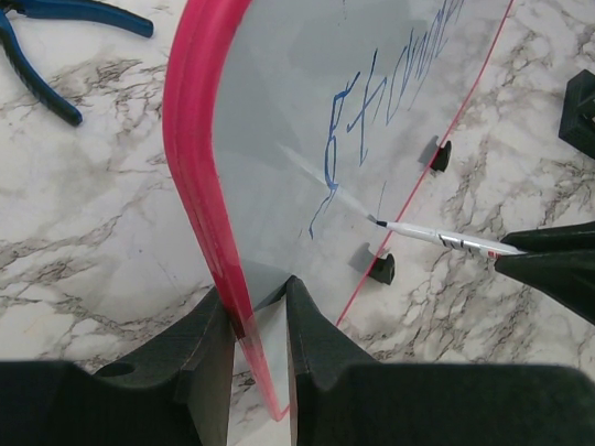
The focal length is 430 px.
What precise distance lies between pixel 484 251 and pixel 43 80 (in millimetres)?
355

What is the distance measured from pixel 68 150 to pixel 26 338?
0.144 metres

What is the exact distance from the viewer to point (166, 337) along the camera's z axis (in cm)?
9.1

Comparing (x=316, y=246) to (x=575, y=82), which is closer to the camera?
(x=316, y=246)

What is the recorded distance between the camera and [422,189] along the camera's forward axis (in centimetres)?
43.0

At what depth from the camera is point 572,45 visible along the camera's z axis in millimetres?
600

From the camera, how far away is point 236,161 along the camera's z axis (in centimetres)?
7.9

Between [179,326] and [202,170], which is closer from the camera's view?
[202,170]

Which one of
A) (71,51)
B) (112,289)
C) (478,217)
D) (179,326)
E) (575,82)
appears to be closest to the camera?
(179,326)

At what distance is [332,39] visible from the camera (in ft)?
0.303

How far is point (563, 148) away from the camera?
0.520 meters

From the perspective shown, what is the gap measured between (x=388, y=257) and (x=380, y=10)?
26.9 cm

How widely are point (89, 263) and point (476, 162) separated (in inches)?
15.30

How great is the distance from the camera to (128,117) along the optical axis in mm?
357

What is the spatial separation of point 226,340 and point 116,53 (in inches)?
14.32

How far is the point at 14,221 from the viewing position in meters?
0.300

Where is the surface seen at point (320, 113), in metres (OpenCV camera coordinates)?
(0.005, -0.026, 0.105)

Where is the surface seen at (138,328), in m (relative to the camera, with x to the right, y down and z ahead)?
(-0.114, 0.076, 0.302)

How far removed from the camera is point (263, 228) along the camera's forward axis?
0.345 feet

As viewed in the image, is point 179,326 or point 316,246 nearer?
point 179,326

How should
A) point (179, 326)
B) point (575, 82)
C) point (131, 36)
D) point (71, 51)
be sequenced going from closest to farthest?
point (179, 326)
point (71, 51)
point (131, 36)
point (575, 82)

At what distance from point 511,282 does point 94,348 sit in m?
0.376

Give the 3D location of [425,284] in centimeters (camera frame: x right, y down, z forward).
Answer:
(11.6, 5.6, 39.3)
